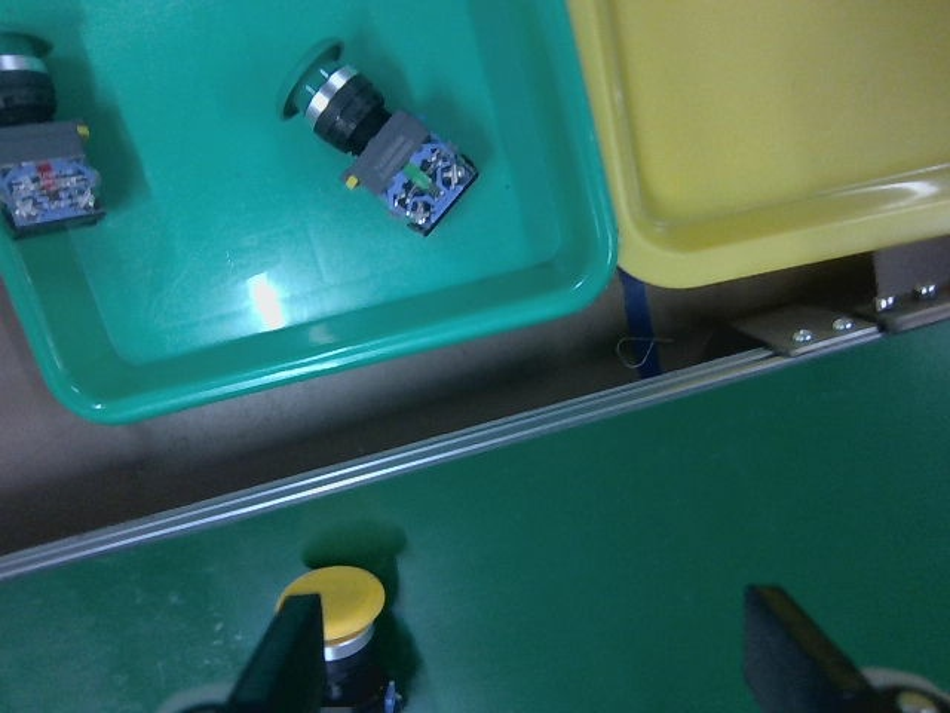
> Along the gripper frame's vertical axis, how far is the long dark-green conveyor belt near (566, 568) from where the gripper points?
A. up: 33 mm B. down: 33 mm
B
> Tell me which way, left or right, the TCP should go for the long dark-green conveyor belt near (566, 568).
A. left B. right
B
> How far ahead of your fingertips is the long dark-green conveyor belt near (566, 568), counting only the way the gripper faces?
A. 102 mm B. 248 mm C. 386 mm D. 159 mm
A
